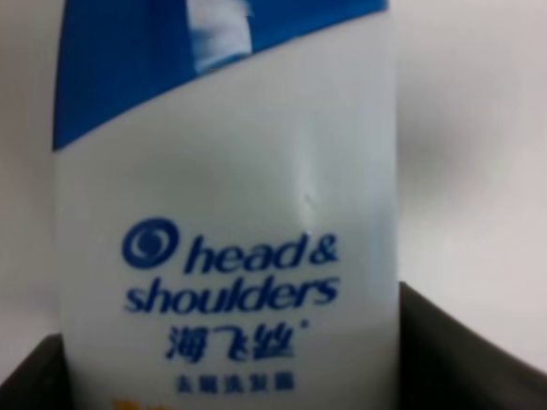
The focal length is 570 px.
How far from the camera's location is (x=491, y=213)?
0.459 ft

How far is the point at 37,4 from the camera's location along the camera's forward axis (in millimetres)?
134

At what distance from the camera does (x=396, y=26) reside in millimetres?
130

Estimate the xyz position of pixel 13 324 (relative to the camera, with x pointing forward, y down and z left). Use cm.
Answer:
(15.8, 3.3, 7.1)

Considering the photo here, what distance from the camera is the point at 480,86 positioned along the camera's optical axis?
0.132 metres

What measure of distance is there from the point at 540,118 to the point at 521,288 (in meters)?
0.042

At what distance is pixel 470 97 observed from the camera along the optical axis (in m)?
0.133

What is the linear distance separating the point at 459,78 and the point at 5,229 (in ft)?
0.390

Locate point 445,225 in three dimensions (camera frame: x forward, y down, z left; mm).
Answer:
(141, 5, -42)

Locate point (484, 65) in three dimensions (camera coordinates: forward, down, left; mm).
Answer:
(131, -31, -47)

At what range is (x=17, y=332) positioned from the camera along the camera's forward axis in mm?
158

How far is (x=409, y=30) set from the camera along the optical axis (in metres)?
0.130

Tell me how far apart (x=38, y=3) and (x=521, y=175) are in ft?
0.392

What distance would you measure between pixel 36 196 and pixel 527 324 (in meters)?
0.128

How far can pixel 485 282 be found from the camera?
0.145m

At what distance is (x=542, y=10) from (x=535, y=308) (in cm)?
7.1

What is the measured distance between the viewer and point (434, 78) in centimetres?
13.2

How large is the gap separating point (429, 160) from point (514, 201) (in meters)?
0.023
